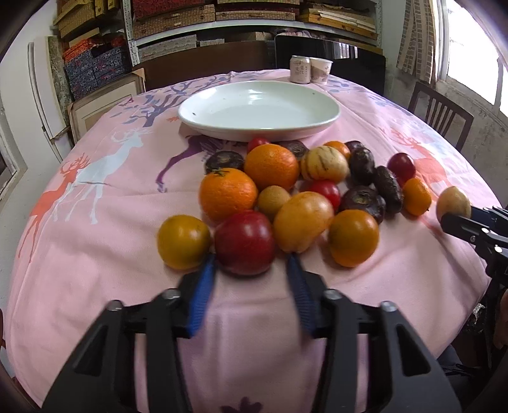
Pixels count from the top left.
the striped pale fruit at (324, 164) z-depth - 14.5 centimeters
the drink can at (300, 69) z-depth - 46.1 centimeters
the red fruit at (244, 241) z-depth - 10.7 centimeters
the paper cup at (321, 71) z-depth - 46.1 centimeters
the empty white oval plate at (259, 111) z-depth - 30.1 centimeters
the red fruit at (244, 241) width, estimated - 3.6 centimeters
